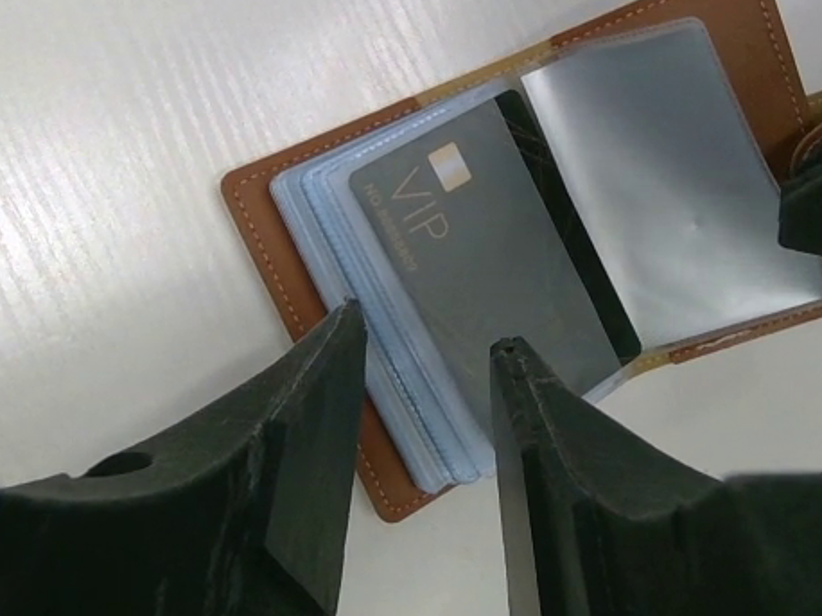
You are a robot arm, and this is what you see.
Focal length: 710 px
Which is nearer to bumping into the top border of the picture: the wallet @ column 727, row 0 or the silvery credit card @ column 453, row 203?
[A] the wallet [B] the silvery credit card

A

After turning the printed photo 180 degrees, which side of the wallet @ column 727, row 0 is the silvery credit card @ column 453, row 203 on, right or left?
[A] right [B] left

A

Of the two ends of the x-interval covering the silvery credit card @ column 453, row 203 and the wallet @ column 727, row 0, which, left or right, is set by the wallet @ column 727, row 0?
[A] right [B] left

A

